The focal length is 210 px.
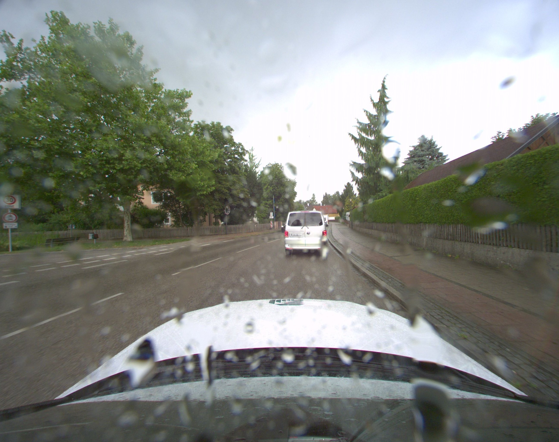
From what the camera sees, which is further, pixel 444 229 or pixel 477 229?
pixel 444 229

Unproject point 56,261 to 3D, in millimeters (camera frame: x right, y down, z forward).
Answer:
(-9646, 1751, 8898)

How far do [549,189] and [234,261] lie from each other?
8296 mm

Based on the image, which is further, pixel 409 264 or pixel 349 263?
pixel 349 263

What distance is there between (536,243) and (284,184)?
39.8 m

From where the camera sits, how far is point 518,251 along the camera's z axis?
191 inches

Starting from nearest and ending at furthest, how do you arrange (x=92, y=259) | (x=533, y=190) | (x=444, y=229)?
(x=533, y=190) < (x=444, y=229) < (x=92, y=259)

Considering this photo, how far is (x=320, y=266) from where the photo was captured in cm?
837

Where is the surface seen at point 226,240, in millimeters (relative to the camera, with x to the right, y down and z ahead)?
(-4532, 1632, 16744)

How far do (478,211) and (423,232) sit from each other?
9.82 ft

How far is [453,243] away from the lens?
270 inches

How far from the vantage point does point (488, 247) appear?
219 inches

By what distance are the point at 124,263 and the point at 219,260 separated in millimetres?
3669

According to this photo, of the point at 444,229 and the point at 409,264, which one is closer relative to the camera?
the point at 409,264

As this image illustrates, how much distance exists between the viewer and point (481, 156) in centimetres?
985

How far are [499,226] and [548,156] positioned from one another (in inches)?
73.4

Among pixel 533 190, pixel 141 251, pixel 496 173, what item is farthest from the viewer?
pixel 141 251

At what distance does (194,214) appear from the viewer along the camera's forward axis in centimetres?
2097

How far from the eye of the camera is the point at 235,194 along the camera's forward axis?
66.7ft

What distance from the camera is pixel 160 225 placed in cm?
2215

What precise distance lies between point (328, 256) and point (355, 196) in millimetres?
54392

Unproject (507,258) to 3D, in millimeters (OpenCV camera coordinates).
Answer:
(5442, 916, 5067)

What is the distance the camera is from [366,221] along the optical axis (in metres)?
17.6
